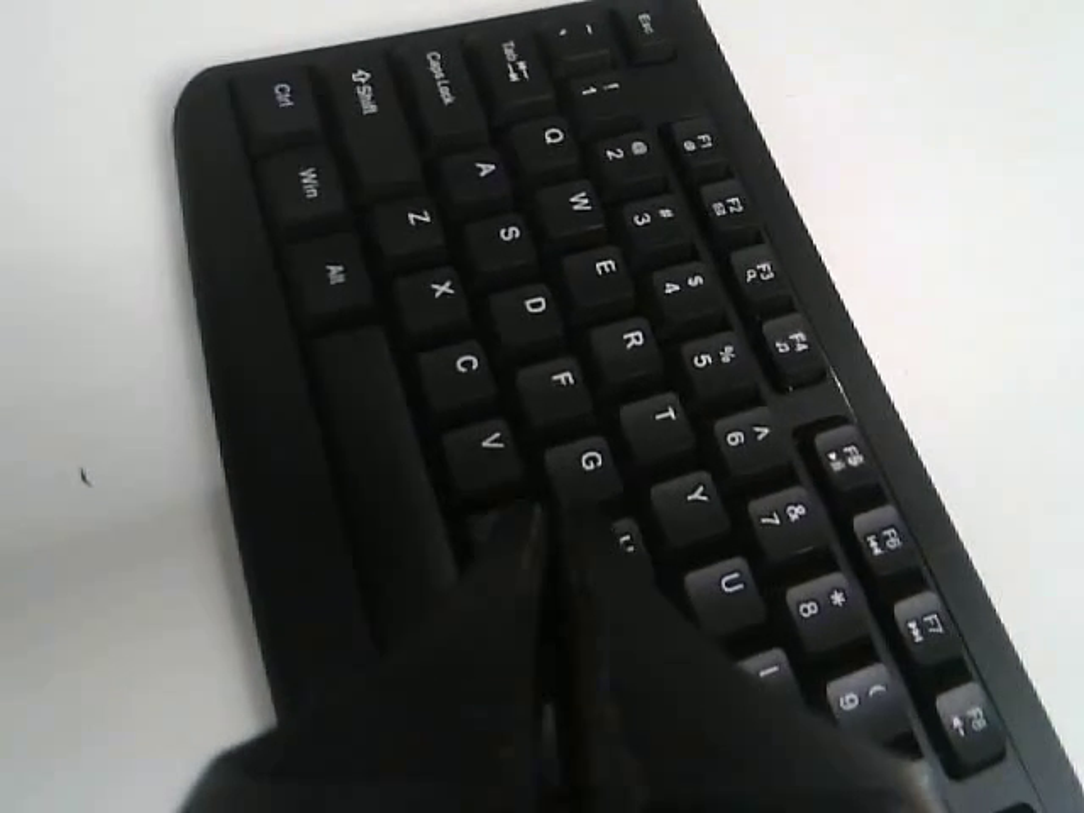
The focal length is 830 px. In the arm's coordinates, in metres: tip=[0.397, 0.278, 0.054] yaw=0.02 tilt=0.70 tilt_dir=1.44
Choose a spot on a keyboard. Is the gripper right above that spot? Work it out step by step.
Keyboard: at (505, 263)
Spot straight below the gripper: (513, 621)
Error right in the picture: about -0.003 m
Error up in the picture: about 0.078 m
Picture right, in the arm's axes = (cos(yaw), sin(yaw)) = (cos(0.02), sin(0.02)) = (1.000, 0.020)
Picture up, in the arm's axes = (-sin(yaw), cos(yaw)) = (-0.020, 1.000)
Move = error right * picture right + error up * picture up = -0.003 * (1.000, 0.020) + 0.078 * (-0.020, 1.000) = (-0.005, 0.078) m
Goal = tip + move = (0.397, 0.278) + (-0.005, 0.078) = (0.392, 0.356) m
Length of the move = sqrt((-0.005)^2 + 0.078^2) = 0.078 m
Lined up (within 0.02 m)? 0.078 >= 0.02, so no
